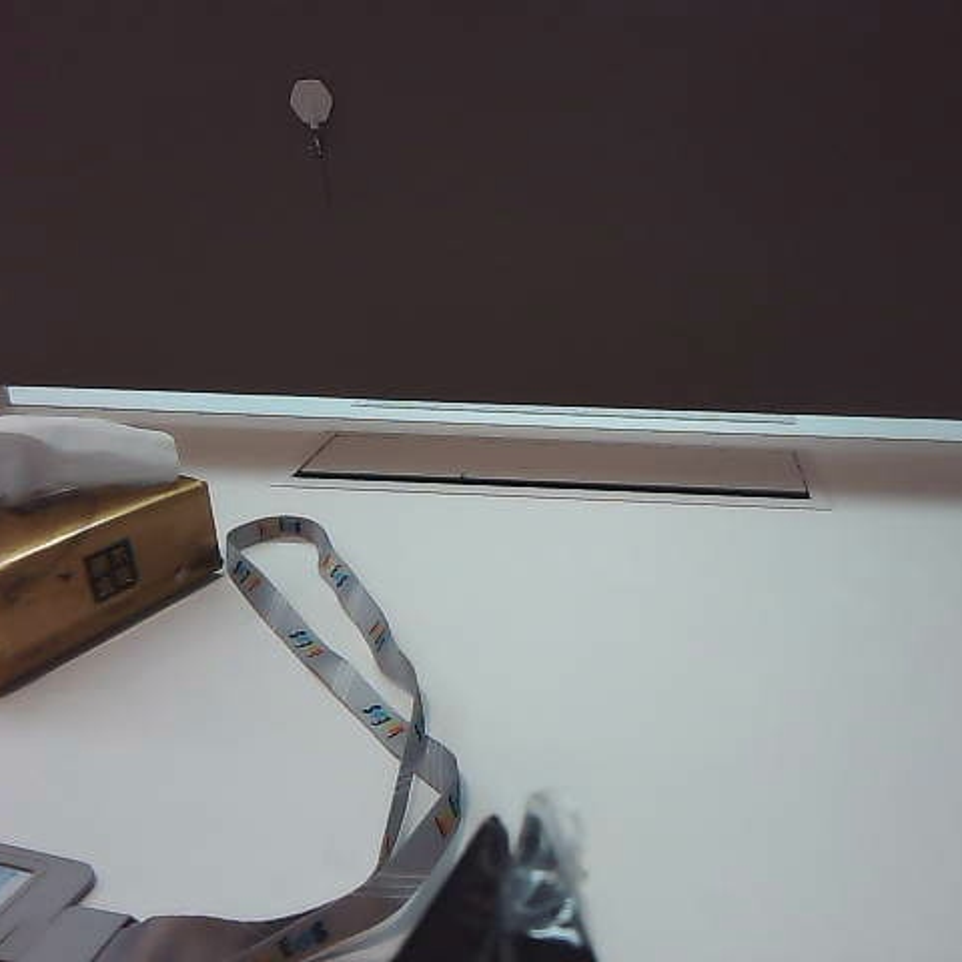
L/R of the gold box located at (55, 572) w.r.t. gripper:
Left.
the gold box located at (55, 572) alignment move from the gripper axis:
Left: 0.261 m, down: 0.188 m.
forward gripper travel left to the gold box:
0.285 m.
